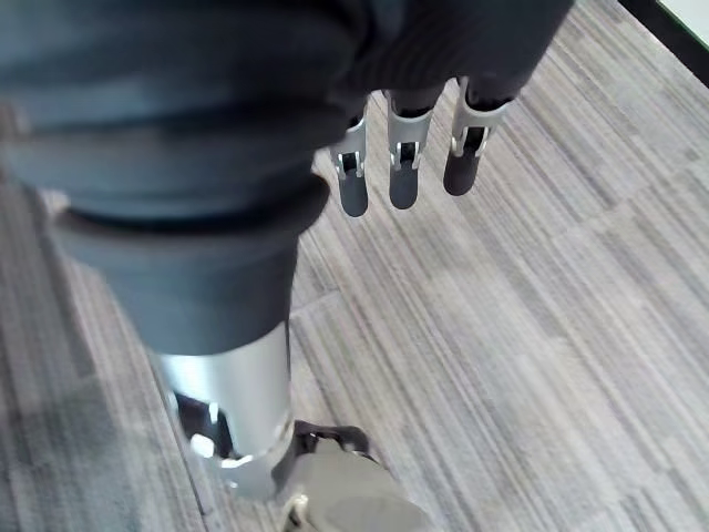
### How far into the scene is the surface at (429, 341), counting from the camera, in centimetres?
47.5 centimetres

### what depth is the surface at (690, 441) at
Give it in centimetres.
44.2 centimetres

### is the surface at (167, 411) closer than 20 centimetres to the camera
no

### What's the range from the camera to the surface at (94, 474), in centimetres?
43.7 centimetres

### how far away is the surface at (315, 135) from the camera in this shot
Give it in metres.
0.063 metres

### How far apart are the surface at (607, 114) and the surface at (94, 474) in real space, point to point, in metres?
0.890 metres

